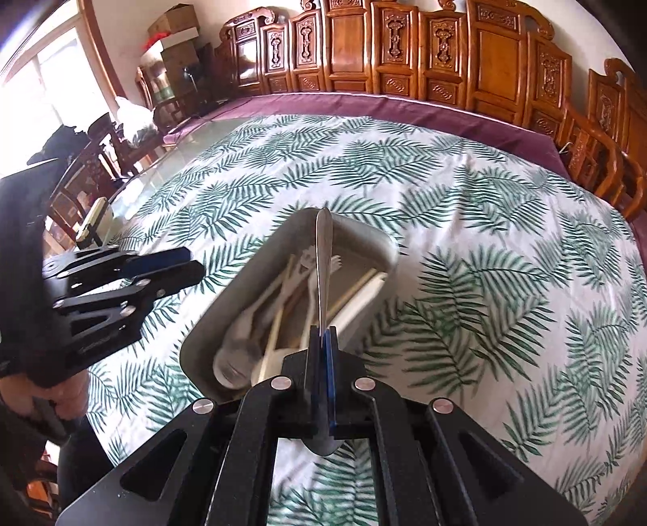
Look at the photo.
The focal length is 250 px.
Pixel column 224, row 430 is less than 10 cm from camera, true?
Yes.
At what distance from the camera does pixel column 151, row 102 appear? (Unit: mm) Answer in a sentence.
The z-distance from the camera to pixel column 151, row 102 is 1097 mm.
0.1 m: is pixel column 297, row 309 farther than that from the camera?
Yes.
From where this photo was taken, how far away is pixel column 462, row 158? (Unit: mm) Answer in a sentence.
In this image, the depth of pixel column 462, row 158 is roughly 365 mm.
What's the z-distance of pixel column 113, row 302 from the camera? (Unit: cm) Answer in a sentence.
The range from the camera to pixel column 113, row 302 is 10.1 cm.
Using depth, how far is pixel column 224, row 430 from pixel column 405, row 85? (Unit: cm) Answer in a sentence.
Pixel column 405, row 85 lies at a distance from pixel column 224, row 430 of about 125.4 cm.
